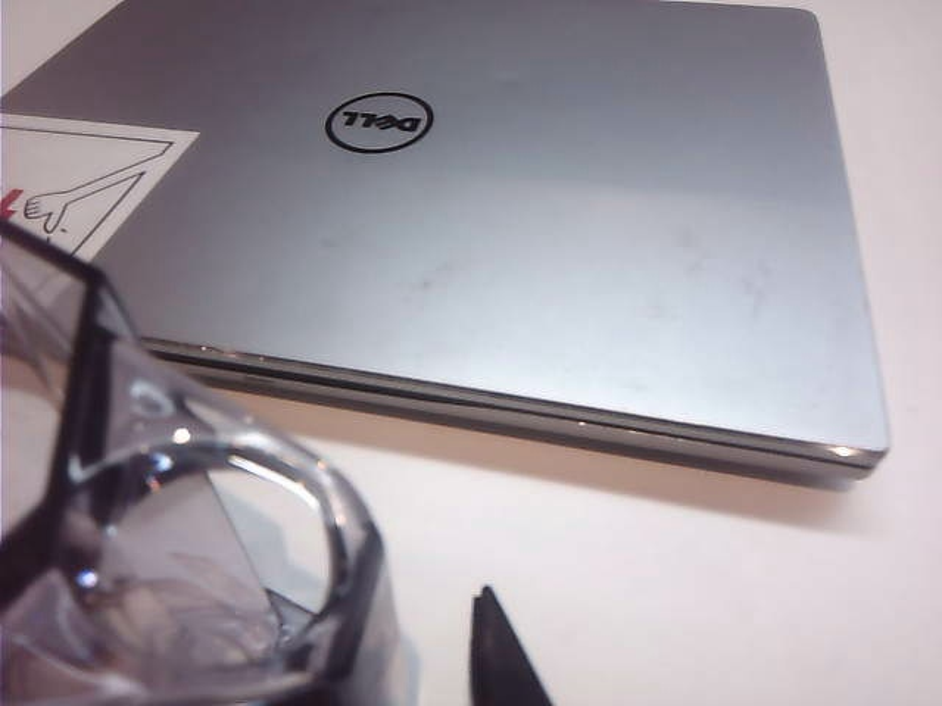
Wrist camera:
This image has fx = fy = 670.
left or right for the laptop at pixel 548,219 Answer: right
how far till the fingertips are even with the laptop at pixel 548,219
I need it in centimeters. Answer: 13.9
